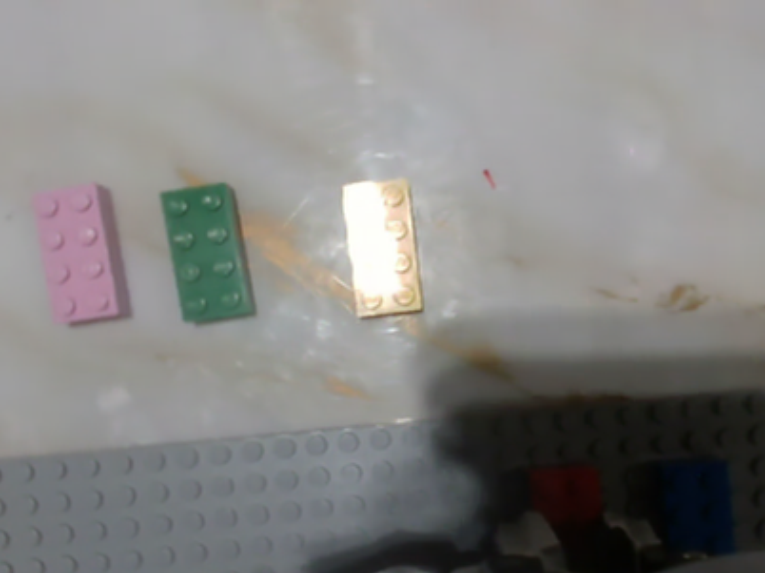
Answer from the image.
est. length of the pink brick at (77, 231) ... 3 centimeters.
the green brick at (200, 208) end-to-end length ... 3 centimeters.
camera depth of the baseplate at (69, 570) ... 22 centimeters.
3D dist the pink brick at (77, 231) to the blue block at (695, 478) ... 16 centimeters.
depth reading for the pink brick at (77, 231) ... 21 centimeters.
